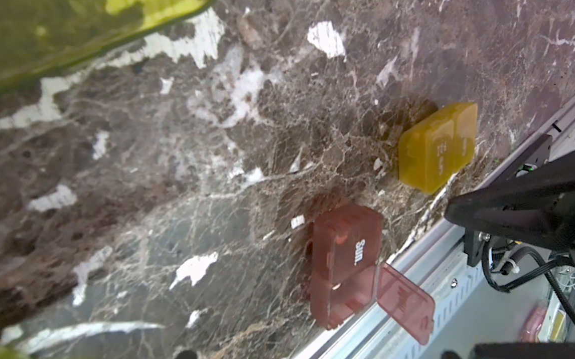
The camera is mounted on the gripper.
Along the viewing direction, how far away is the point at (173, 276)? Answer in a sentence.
It's roughly 13.9 cm from the lens.
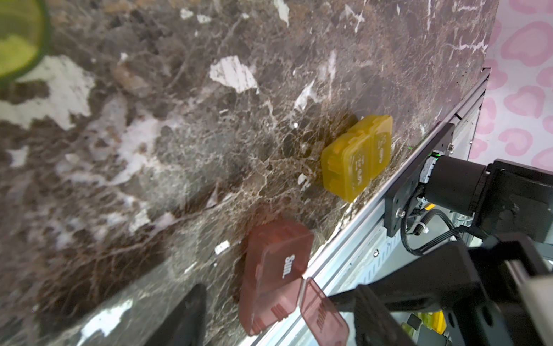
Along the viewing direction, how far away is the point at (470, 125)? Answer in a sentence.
It's roughly 46.4 cm from the lens.
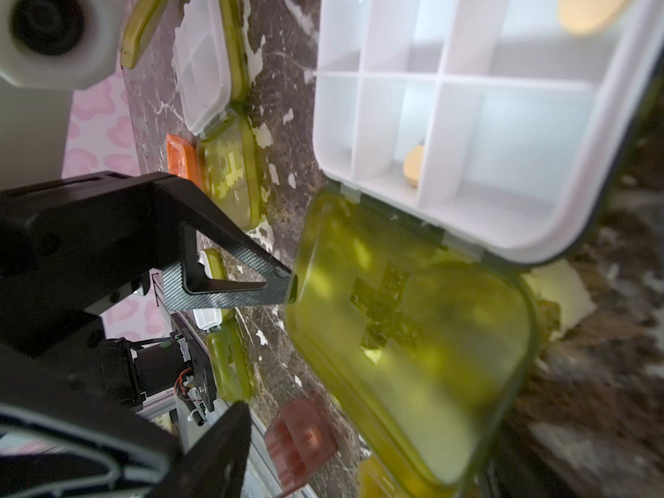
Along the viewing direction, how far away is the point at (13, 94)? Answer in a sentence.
It's roughly 10.0 cm from the lens.
